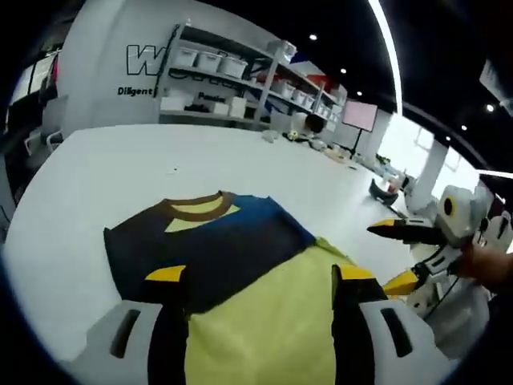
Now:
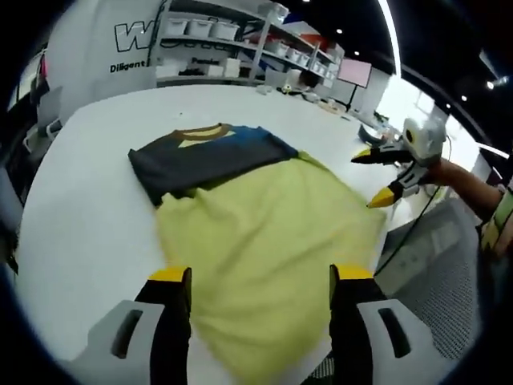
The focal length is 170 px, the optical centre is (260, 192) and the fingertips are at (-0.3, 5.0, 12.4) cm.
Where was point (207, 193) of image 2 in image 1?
[204, 319]
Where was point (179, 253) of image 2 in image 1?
out of view
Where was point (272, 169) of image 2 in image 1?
[286, 270]
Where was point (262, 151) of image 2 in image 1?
[272, 241]
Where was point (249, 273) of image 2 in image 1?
out of view
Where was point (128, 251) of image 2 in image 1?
out of view
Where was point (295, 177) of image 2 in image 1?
[313, 279]
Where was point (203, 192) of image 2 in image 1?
[200, 319]
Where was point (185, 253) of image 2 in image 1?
out of view
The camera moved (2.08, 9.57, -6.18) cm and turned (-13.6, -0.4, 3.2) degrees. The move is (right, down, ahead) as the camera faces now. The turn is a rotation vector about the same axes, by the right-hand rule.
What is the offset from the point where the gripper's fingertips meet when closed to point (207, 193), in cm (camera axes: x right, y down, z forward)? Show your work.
Match in image 1: (204, 319)
Lens distortion: too large to triangulate
Depth by eye: about 21.7 cm
Right of the camera: about -7.0 cm
Down from the camera: about 0.2 cm
Offset = (right, down, depth) - fingertips = (-7.0, 0.2, 21.7) - (-0.3, 5.0, 12.4) = (-6.7, -4.8, 9.3) cm
Between the fingers? no
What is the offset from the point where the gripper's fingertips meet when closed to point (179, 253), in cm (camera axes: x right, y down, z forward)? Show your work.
Match in image 1: out of view, so can't triangulate
Depth by eye: about 14.8 cm
Right of the camera: about -8.1 cm
Down from the camera: about 6.2 cm
Offset = (right, down, depth) - fingertips = (-8.1, 6.2, 14.8) - (-0.3, 5.0, 12.4) = (-7.8, 1.2, 2.4) cm
Between the fingers? no
